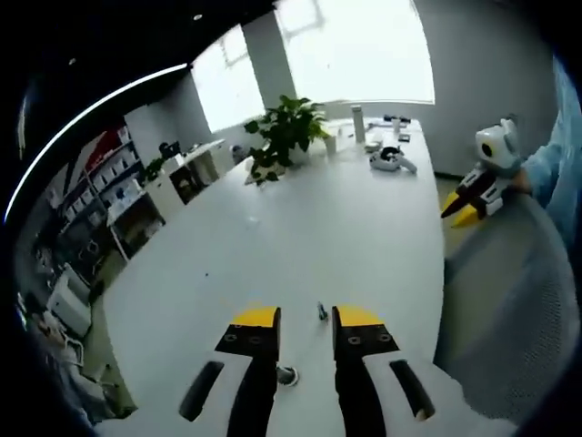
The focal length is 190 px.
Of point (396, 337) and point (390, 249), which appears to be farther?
point (390, 249)

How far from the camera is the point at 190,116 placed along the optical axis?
3.761m

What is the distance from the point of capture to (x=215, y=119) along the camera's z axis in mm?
3508

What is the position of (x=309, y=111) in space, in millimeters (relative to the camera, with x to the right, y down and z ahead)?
(38, -554, 867)

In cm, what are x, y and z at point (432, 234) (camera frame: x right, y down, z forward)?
(34.2, 3.8, 41.9)

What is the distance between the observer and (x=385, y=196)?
0.599m

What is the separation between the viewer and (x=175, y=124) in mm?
4218

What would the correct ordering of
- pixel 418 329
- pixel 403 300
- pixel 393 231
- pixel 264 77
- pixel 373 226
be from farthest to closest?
pixel 264 77 → pixel 373 226 → pixel 393 231 → pixel 403 300 → pixel 418 329

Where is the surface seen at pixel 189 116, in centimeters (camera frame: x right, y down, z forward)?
(-291.1, -268.6, 378.2)

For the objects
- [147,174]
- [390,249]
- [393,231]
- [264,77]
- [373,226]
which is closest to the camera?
[390,249]

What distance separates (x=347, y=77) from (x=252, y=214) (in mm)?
2206

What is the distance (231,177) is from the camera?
1.120 meters

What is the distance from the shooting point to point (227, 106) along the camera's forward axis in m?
3.161

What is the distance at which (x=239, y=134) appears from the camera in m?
3.411

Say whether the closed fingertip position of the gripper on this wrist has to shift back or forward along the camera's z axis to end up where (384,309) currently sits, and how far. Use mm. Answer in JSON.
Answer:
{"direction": "forward", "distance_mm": 194}

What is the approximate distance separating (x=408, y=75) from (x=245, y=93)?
105.83 inches

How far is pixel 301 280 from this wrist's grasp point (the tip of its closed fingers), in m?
0.315

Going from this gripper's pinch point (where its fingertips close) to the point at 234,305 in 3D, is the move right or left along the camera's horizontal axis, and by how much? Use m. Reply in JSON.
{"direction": "left", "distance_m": 0.160}

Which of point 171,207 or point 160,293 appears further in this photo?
point 171,207

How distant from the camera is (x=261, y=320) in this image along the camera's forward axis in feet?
0.308

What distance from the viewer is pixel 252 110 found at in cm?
298.1

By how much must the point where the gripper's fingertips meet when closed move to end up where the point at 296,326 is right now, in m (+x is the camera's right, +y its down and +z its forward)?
(-0.010, 0.160, 0.214)

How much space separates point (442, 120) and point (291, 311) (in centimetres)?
235.8

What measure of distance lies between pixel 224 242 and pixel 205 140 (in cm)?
449.1

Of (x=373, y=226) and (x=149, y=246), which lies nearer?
(x=373, y=226)

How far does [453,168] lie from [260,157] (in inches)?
88.09

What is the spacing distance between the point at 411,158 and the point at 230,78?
359.3 cm
